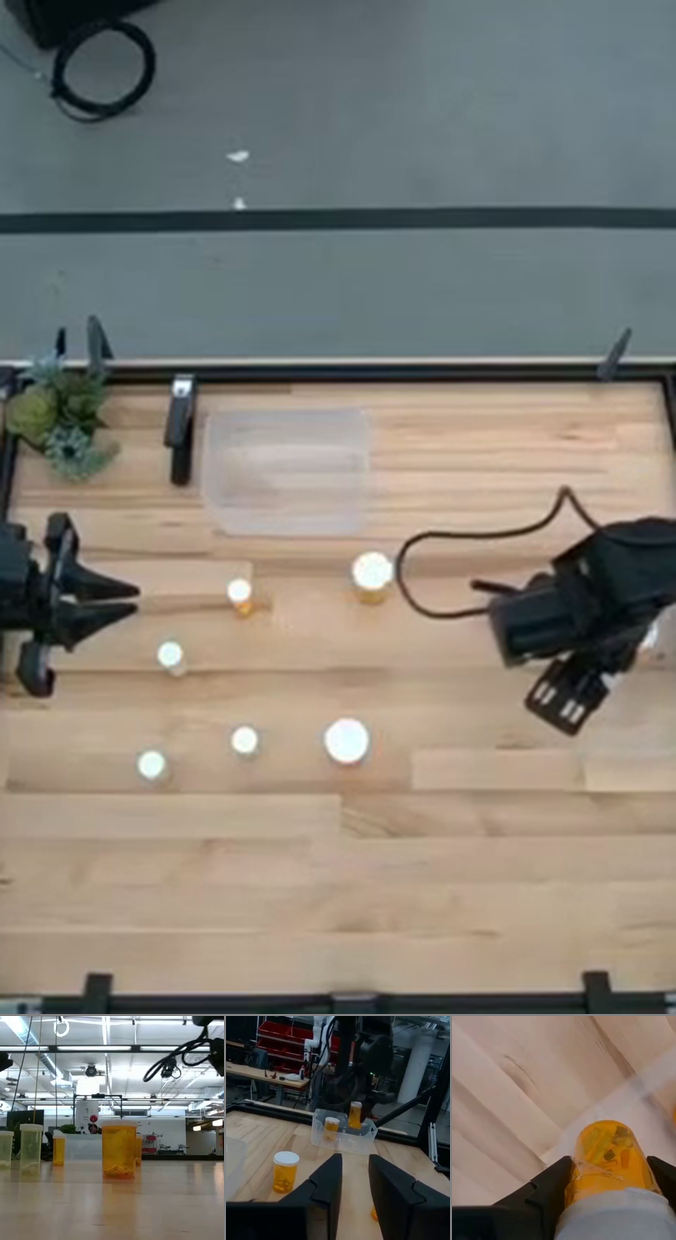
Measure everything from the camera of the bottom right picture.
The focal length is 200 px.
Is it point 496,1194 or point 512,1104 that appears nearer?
point 512,1104

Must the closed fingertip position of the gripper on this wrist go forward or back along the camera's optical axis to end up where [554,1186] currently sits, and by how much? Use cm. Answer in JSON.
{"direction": "back", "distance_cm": 3.4}

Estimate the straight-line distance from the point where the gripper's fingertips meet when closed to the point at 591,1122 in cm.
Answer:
10.5

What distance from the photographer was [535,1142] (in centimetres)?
23.0

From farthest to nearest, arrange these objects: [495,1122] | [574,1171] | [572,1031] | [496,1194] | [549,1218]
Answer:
[496,1194] → [495,1122] → [572,1031] → [574,1171] → [549,1218]

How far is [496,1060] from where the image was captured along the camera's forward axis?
19.0 centimetres

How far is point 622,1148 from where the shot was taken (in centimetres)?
9.2

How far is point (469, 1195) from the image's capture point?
285 millimetres

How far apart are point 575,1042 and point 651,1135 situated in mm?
122

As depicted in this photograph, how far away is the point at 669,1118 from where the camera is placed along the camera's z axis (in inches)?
7.67

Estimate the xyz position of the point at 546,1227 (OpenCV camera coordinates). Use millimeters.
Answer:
(-5, 32, 65)

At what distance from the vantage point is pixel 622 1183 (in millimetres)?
70

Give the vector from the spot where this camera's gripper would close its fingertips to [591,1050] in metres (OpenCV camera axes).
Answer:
(-0.001, -0.087, 0.068)

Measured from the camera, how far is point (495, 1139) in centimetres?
23.4

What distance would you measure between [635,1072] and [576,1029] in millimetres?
64

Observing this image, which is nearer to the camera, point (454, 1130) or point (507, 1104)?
point (507, 1104)

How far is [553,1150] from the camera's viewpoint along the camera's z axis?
233mm

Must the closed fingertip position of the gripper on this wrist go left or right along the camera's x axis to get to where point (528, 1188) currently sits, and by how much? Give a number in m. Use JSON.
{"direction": "left", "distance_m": 0.038}

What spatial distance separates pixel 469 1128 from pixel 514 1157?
0.056 meters

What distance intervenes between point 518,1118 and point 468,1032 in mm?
86

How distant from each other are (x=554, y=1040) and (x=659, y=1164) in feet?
0.448

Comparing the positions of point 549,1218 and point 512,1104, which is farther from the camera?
point 512,1104

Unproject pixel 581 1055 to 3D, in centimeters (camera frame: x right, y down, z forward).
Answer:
(1.6, -6.4, 17.8)

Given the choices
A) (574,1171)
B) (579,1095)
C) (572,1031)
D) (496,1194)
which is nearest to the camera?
(574,1171)

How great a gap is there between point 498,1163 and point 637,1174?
0.678 ft

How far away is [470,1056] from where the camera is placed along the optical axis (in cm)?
19.2

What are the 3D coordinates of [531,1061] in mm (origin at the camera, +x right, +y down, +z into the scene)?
(-28, -59, 187)
